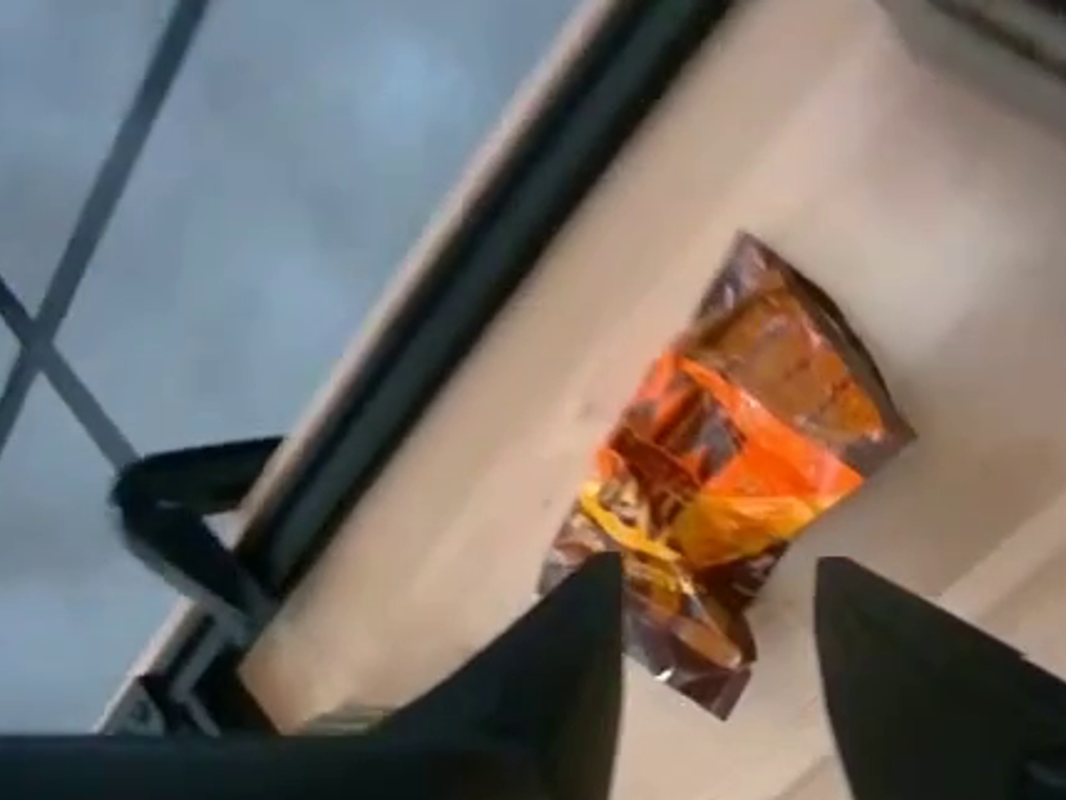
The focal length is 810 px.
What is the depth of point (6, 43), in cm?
165.8
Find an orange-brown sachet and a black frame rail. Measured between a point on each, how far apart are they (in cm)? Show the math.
Orange-brown sachet: at (734, 473), depth: about 18.5 cm
Black frame rail: at (451, 299), depth: about 24.3 cm
Difference across the image: about 9.3 cm
Depth difference = 24.3 - 18.5 = 5.8 cm
Total distance = sqrt(difference across the image^2 + depth difference^2) = sqrt(9.3^2 + 5.8^2) = 11.0 cm
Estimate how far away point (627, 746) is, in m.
0.254
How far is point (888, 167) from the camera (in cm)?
19.9
